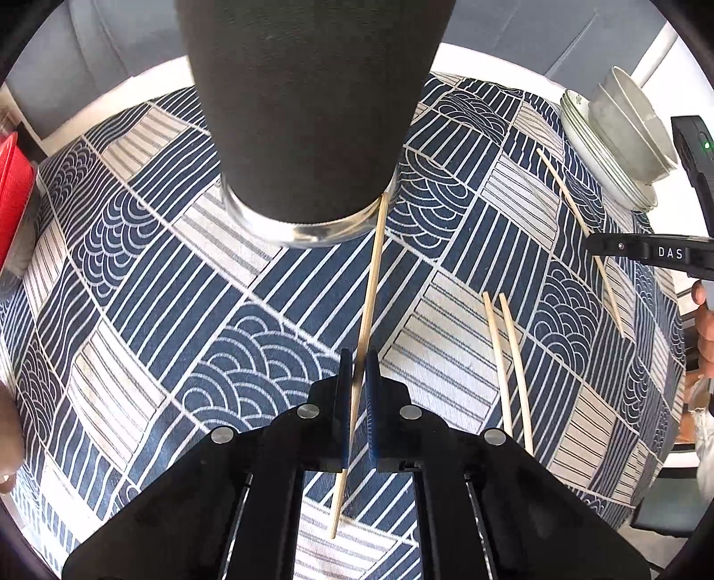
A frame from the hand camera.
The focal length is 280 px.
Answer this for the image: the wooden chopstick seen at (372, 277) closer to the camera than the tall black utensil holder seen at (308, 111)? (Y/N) N.
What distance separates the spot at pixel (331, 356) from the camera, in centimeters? 13.8 centimeters, roughly.
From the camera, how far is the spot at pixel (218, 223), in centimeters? Looks like 15.3 centimeters.
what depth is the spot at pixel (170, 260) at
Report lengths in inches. It's roughly 5.6 inches from the lens.
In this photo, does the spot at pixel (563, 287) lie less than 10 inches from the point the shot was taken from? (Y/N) Y.
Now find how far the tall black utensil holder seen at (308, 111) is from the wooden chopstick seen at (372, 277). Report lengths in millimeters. About 88 millimeters.
